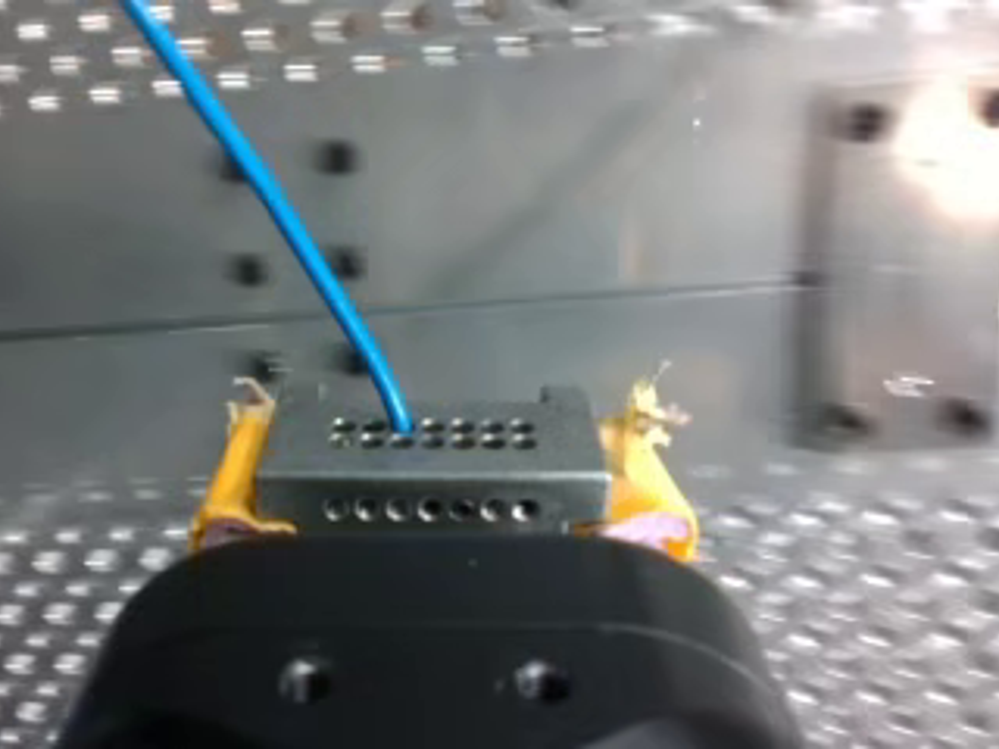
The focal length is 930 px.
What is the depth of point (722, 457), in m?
0.275
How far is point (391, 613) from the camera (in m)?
0.077
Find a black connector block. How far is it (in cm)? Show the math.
Pixel: (394, 485)
Edges: (263, 463), (603, 458)
Size in pixels = √((603 - 263)² + (463 - 458)²) = 340 px
Actual size ≈ 4.2 cm
Depth = focal length · actual size / size in pixels = 930 · 4.2 / 340 = 11.5 cm
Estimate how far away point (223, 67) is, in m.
0.269
